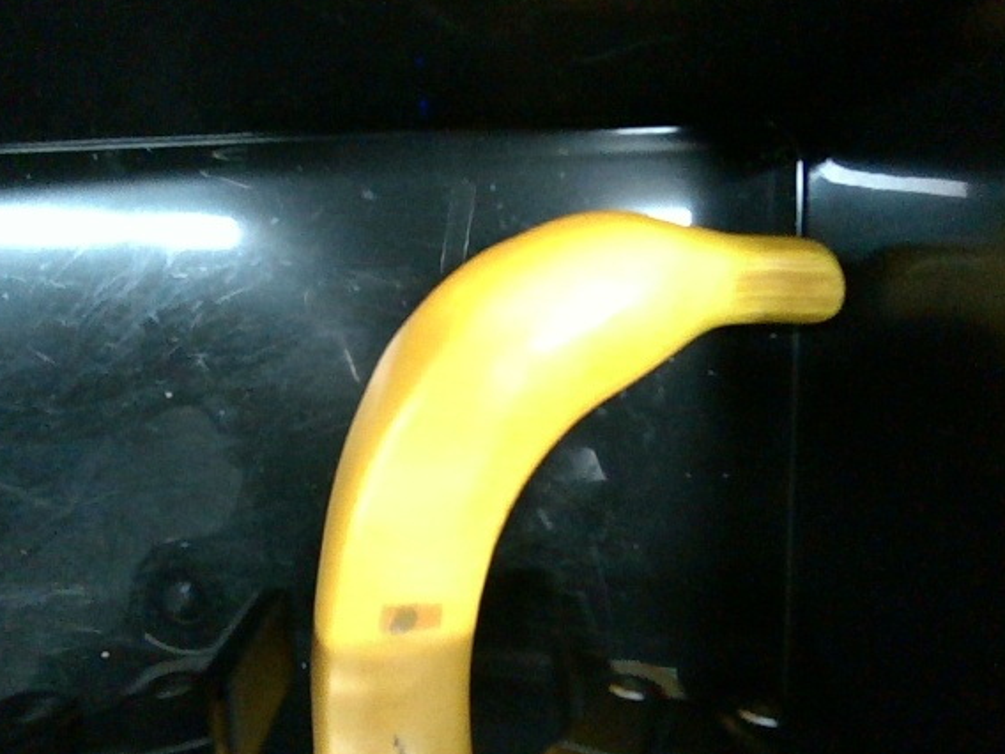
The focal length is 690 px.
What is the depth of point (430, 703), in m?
0.131
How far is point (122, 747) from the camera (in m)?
0.104
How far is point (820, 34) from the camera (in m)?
0.113
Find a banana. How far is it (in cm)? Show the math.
Position in the image: (475, 420)
Endpoints: (313, 737), (686, 227)
Size in the image = sqrt((686 - 313)^2 + (737 - 227)^2) = 632 px
Actual size ≈ 12.2 cm
Depth = focal length * actual size / size in the image = 690 * 12.2 / 632 = 13.3 cm
